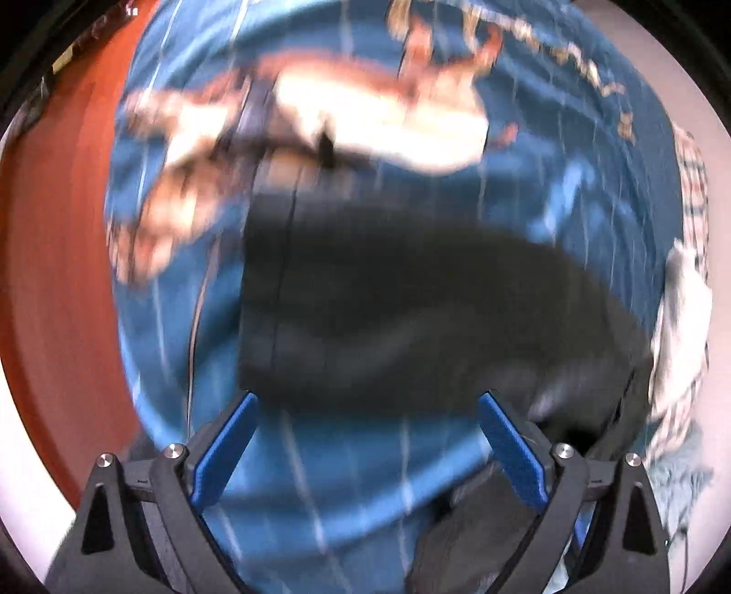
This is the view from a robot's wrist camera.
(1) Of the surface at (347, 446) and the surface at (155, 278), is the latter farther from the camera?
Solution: no
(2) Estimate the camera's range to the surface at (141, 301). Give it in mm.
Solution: around 114 mm
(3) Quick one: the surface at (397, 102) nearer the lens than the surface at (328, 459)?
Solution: yes
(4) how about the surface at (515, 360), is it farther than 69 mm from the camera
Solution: yes
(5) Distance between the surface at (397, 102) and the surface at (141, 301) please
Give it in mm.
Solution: around 177 mm
